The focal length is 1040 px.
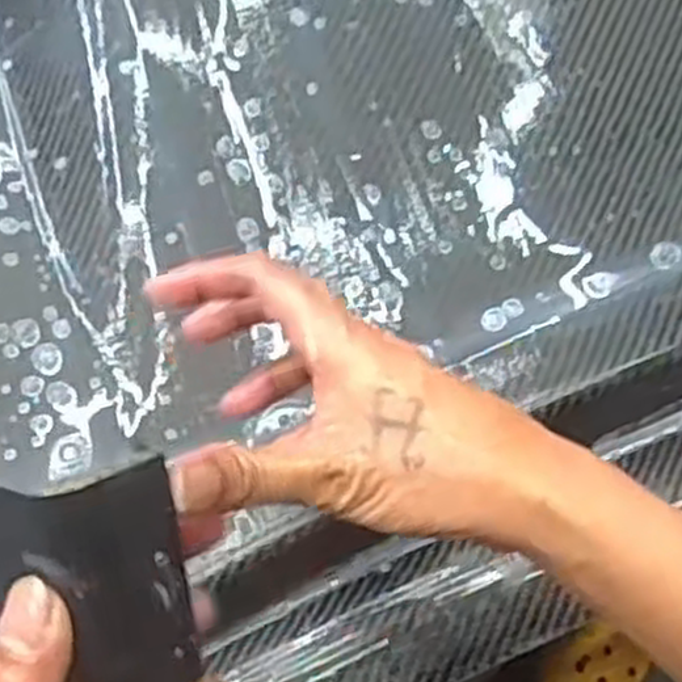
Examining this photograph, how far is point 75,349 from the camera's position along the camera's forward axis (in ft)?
1.656

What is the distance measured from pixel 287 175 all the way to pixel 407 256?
7.2 centimetres

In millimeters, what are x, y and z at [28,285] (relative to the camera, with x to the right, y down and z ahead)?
(-148, -26, 516)

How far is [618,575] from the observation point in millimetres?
314

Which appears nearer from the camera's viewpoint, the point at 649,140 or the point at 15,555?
the point at 15,555

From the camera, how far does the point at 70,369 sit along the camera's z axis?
0.502 m

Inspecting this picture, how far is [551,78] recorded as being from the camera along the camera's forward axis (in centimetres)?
53.9

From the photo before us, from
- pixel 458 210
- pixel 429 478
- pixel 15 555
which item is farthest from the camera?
pixel 458 210

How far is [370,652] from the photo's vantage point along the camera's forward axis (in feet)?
1.516

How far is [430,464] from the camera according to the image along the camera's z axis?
32.9 cm

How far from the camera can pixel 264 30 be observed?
0.534 m

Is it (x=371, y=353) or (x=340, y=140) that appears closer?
(x=371, y=353)

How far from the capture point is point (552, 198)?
1.727 ft

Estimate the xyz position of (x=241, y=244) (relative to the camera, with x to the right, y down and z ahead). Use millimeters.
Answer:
(-47, -46, 513)

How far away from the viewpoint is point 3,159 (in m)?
0.537

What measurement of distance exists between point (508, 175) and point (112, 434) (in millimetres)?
231

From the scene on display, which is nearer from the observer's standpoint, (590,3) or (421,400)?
(421,400)

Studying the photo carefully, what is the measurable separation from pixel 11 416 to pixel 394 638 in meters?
0.203

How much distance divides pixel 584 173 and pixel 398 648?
0.254 m

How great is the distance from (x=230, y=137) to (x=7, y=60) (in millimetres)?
126

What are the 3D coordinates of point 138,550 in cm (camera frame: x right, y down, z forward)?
(-5.7, 6.0, 30.1)

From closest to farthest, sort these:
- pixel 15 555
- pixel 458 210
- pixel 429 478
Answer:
pixel 15 555
pixel 429 478
pixel 458 210

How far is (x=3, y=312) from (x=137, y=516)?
24.2 cm
